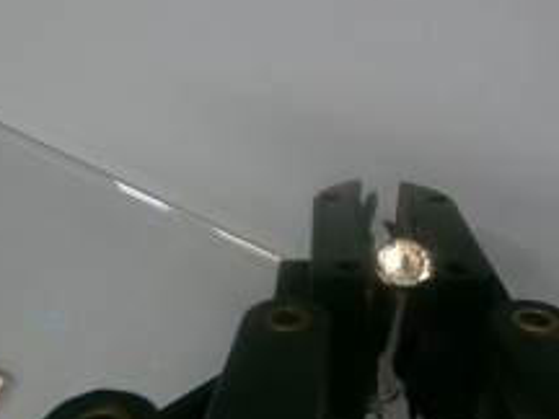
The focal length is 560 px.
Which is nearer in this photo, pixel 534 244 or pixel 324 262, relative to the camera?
pixel 324 262

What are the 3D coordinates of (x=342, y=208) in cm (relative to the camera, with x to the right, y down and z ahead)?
(1.1, 0.0, 9.5)

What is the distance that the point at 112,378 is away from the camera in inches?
5.08

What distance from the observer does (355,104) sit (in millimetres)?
155

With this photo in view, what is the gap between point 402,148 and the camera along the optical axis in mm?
146

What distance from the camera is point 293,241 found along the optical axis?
0.453 ft

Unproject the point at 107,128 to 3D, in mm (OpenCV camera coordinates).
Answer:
(-48, -23, 164)

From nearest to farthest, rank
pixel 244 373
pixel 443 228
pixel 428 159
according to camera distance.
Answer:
1. pixel 244 373
2. pixel 443 228
3. pixel 428 159

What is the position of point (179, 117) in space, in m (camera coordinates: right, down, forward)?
(-0.028, -0.026, 0.162)

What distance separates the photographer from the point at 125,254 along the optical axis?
144 millimetres

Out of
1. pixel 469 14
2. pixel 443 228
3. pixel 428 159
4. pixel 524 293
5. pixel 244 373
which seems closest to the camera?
pixel 244 373

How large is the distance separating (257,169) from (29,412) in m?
0.077

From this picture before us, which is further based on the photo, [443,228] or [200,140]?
[200,140]

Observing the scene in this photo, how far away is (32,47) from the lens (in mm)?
184

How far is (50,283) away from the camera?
0.469 feet

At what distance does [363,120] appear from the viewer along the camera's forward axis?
5.99 inches

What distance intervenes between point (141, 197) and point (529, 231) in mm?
98

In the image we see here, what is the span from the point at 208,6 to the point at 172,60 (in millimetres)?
24

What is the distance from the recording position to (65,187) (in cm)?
15.6

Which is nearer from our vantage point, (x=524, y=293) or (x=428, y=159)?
(x=524, y=293)

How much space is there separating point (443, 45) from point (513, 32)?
0.069 ft

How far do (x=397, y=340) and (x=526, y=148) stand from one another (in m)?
0.082

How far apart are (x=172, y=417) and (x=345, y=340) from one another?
26 millimetres
